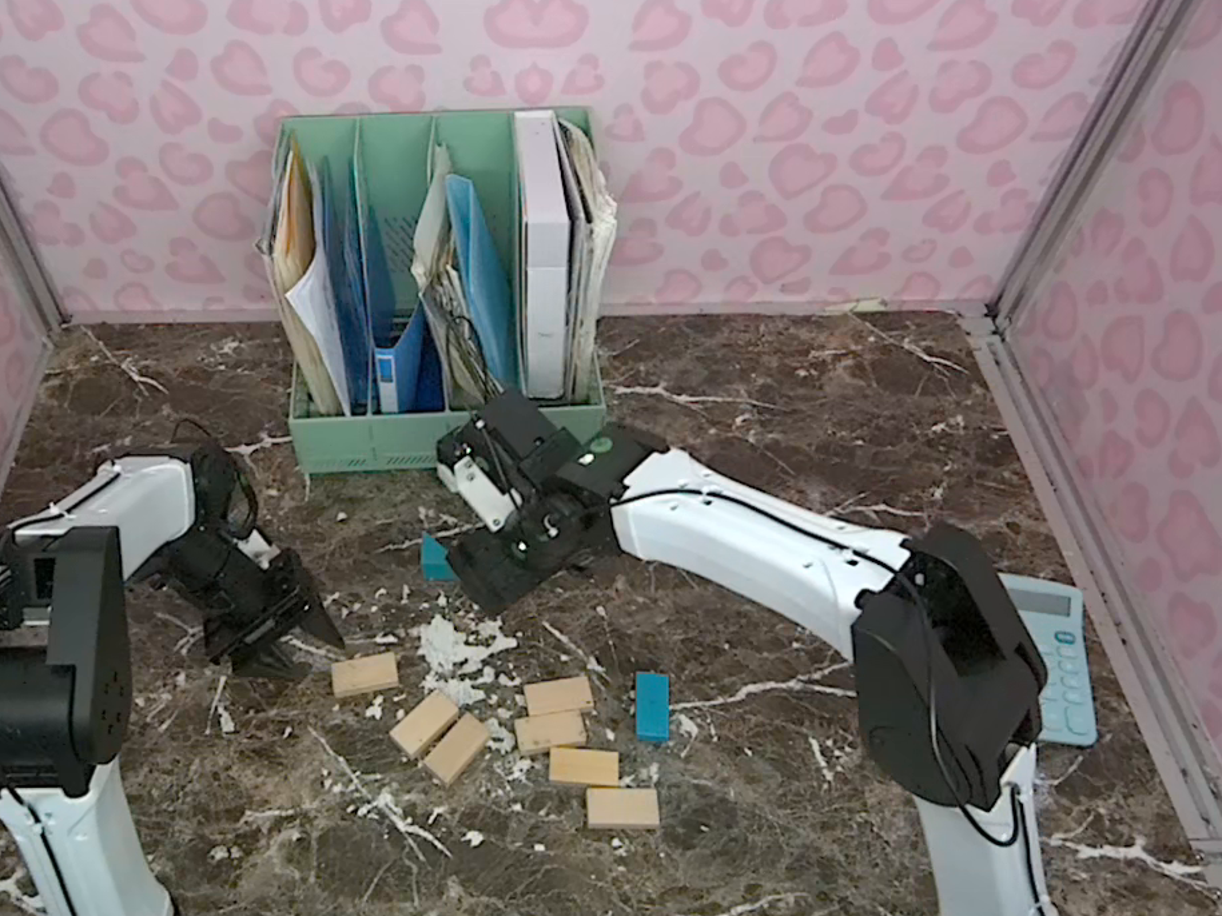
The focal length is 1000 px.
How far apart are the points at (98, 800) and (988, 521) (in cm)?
89.3
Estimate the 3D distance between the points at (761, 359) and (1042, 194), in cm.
36.0
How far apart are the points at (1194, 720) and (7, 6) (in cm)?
132.7
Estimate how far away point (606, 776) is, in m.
0.869
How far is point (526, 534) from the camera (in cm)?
77.0
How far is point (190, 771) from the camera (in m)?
0.884
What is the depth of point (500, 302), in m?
1.083
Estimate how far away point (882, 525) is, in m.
1.039
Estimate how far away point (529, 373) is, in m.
1.088
